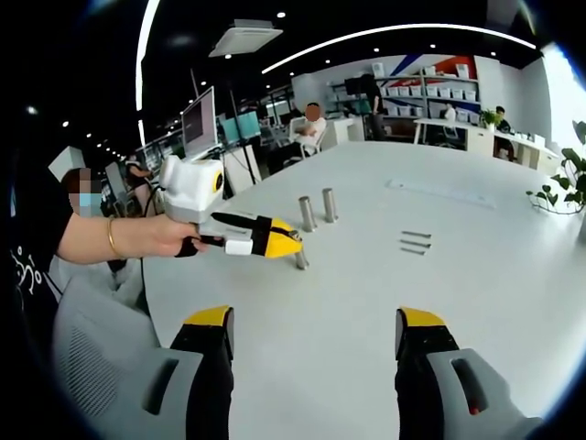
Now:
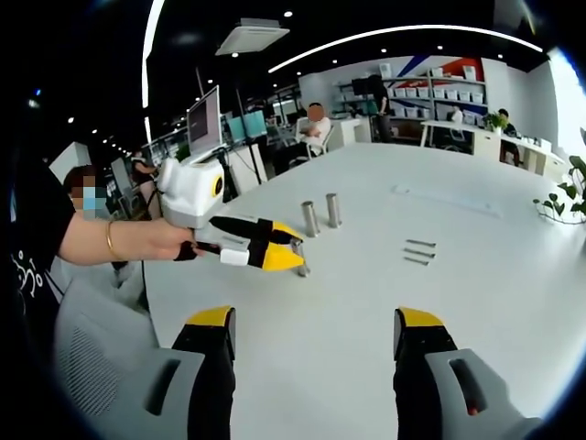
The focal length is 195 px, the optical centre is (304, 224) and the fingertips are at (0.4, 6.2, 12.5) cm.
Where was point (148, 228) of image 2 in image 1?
[150, 224]
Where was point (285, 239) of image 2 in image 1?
[284, 233]
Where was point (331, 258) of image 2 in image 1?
[329, 251]
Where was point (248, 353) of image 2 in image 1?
[249, 348]
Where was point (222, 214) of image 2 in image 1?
[221, 211]
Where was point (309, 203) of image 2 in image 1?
[306, 198]
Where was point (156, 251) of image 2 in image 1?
[157, 247]
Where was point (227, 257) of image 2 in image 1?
[232, 247]
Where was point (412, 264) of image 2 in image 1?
[408, 254]
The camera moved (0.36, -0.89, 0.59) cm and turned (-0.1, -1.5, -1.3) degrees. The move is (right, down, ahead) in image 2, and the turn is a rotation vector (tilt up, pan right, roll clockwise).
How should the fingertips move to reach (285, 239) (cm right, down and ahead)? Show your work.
Same point in image 1: (284, 233)
Lens distortion: small
With the camera's turn undone = (284, 233) rotated by (0.1, 1.5, 1.3) degrees = (289, 232)
Parallax in y = 232 - 239 = -7 px, too small to triangulate
Depth by eye ≈ 26.8 cm
Right of the camera = (x - centre x) × depth / focal length = (285 - 304) × 26.8 / 195 = -2.6 cm
Down from the camera = (y - centre y) × depth / focal length = (239 - 224) × 26.8 / 195 = 2.1 cm
From the fingertips = (right, down, depth) - fingertips = (-2.6, 2.1, 26.8) - (0.4, 6.2, 12.5) = (-3.0, -4.1, 14.3) cm
Would closing now pinch that exact spot? no
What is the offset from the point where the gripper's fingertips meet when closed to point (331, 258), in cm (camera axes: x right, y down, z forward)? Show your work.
Same point in image 1: (329, 251)
Lens distortion: small
With the camera's turn undone = (329, 251) rotated by (0.1, 1.5, 1.3) degrees = (334, 251)
Parallax in y = 251 - 258 = -7 px, too small to triangulate
Depth by eye ≈ 29.8 cm
Right of the camera ≈ 4.3 cm
Down from the camera ≈ 5.2 cm
From the fingertips = (right, down, depth) - fingertips = (4.3, 5.2, 29.8) - (0.4, 6.2, 12.5) = (3.9, -1.0, 17.3) cm
Would closing now pinch that exact spot? no
